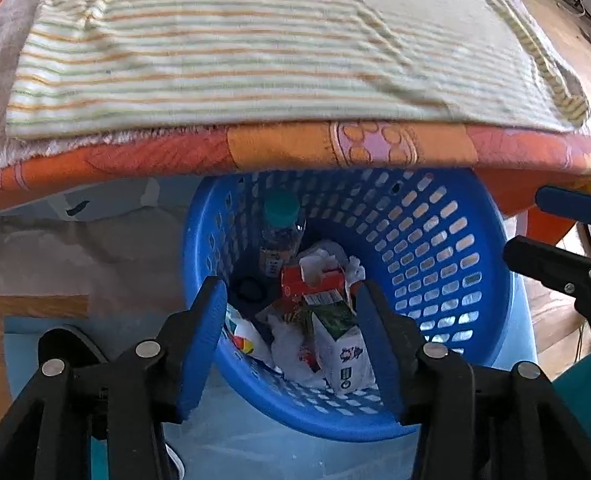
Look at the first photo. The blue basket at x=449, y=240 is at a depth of 30.0 centimeters.
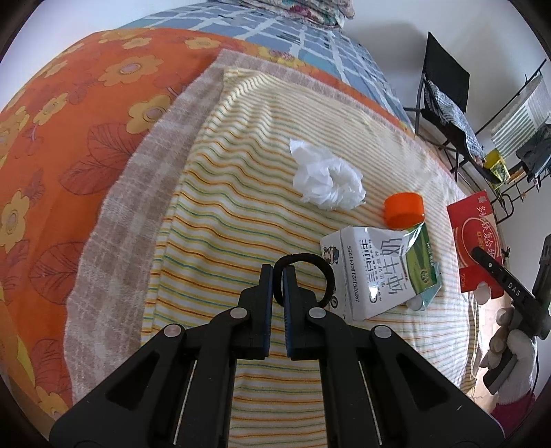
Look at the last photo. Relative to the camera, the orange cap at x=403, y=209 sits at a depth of 18.2 centimeters.
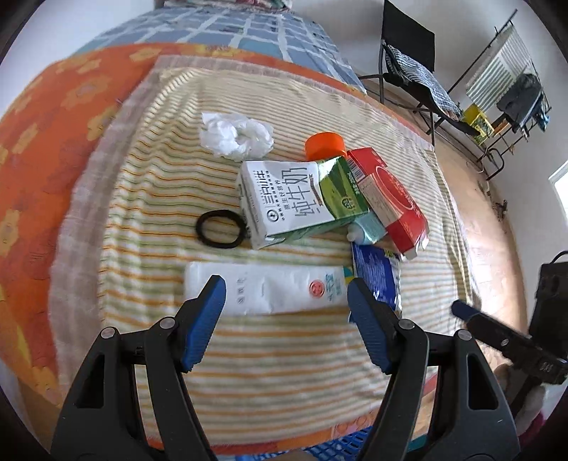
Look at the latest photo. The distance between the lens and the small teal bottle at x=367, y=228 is 22.7 centimeters.
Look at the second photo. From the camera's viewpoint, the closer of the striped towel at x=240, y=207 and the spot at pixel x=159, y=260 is the spot at pixel x=159, y=260.
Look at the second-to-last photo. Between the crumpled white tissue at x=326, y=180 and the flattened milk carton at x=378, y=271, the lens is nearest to the flattened milk carton.
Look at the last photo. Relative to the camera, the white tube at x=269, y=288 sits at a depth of 16.3 centimeters.
